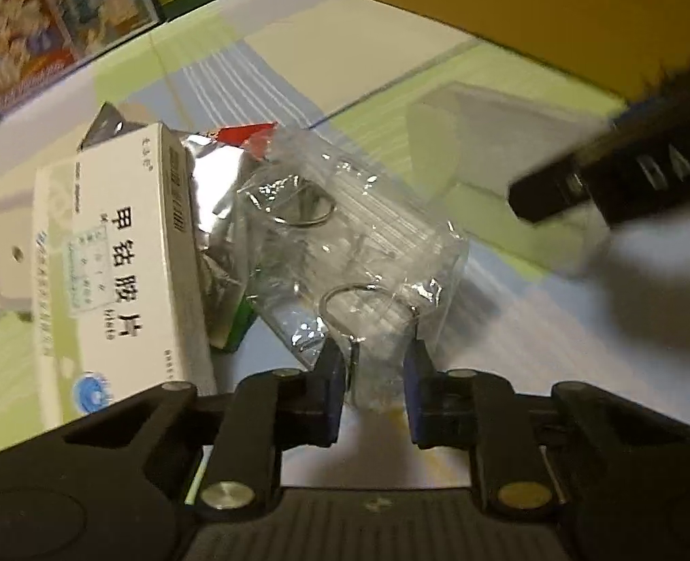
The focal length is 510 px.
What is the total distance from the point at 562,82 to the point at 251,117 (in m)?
0.20

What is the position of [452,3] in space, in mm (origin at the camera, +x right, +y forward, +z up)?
(77, 326, 202)

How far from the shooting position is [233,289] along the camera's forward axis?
21.3 cm

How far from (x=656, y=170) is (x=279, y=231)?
0.13 meters

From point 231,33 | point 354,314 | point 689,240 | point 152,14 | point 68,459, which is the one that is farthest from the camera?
point 152,14

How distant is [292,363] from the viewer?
202 mm

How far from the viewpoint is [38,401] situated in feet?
0.71

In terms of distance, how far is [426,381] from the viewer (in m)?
0.11

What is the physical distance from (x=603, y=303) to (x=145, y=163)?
192 millimetres

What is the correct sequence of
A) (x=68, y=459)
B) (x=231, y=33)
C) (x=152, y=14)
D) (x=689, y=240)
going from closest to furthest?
1. (x=68, y=459)
2. (x=689, y=240)
3. (x=231, y=33)
4. (x=152, y=14)

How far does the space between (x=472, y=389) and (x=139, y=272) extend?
0.13 metres

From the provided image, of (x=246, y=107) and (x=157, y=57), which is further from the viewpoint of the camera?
(x=157, y=57)

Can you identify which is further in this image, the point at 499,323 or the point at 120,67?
the point at 120,67

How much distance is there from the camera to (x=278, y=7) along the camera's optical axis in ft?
1.44

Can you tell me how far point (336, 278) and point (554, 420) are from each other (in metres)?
0.10

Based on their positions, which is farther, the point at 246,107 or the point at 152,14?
the point at 152,14

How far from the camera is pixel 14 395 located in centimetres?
22.3

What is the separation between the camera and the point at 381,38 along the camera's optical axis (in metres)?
0.35

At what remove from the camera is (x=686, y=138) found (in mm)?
76

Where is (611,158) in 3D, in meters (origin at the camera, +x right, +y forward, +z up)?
(0.057, 0.095, 0.025)

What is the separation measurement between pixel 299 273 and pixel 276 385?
7.8cm

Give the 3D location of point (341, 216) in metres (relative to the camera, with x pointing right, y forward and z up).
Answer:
(-0.001, 0.179, 0.023)

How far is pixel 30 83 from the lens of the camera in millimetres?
449
